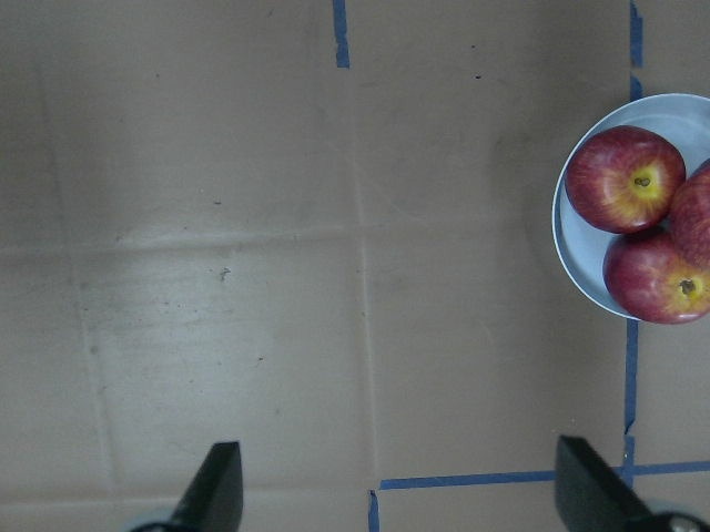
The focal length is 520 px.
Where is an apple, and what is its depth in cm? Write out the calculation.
Position in the image: (625, 172)
Opposite edges: (598, 228), (647, 129)
Apparent size = sqrt((647 - 598)^2 + (228 - 129)^2) = 110 px
Physical size ≈ 7.5 cm
Distance = focal length * physical size / apparent size = 520 * 7.5 / 110 = 35.5 cm
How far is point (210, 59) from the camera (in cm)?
41.6
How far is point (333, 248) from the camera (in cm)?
44.2
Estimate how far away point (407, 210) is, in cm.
43.6
